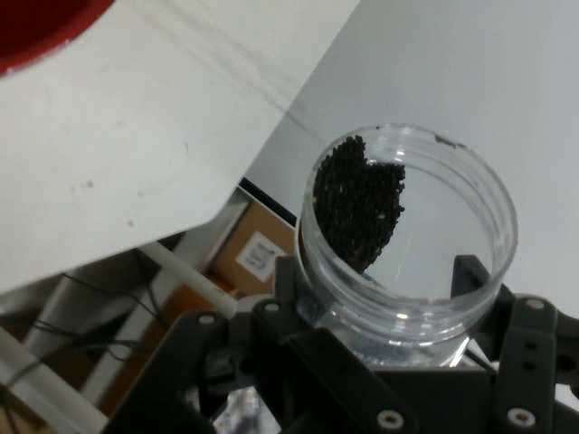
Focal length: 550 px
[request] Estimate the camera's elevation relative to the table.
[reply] 21.3 cm.
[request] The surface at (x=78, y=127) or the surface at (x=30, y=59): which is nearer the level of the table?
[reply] The surface at (x=78, y=127).
